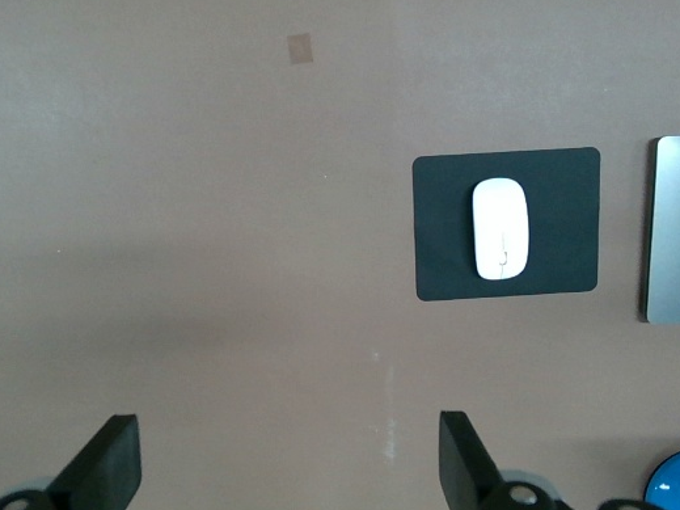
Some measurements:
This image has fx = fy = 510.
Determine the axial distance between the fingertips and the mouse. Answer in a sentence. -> Moving straight along its axis, the tool tip reaches the level of the mouse after 15.3 in.
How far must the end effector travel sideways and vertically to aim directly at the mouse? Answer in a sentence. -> Pointing the fingers straight at the mouse calls for a shift of 7.9 in to the right and 1.2 in up.
